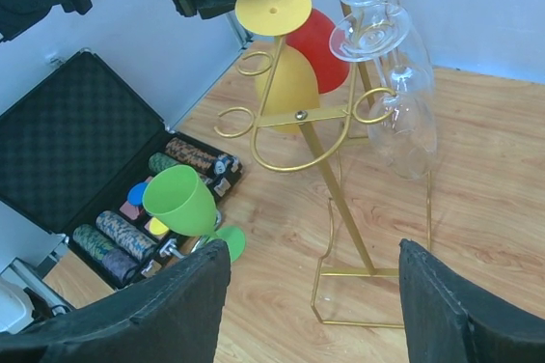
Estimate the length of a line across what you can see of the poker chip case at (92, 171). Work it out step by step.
True size ~ 29.9 cm
Edge pixels: (48, 231), (144, 102)
Size in the image = sqrt((144 - 48)**2 + (231 - 102)**2) = 161 px
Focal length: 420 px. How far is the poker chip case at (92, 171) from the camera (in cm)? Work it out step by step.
Depth = focal length * true size / size in the image = 420 * 29.9 / 161 = 78.0 cm
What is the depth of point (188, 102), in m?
0.998
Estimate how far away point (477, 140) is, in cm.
67.2
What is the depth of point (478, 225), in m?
0.590
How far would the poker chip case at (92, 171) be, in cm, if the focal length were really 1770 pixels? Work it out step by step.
Depth = focal length * true size / size in the image = 1770 * 29.9 / 161 = 328.7 cm
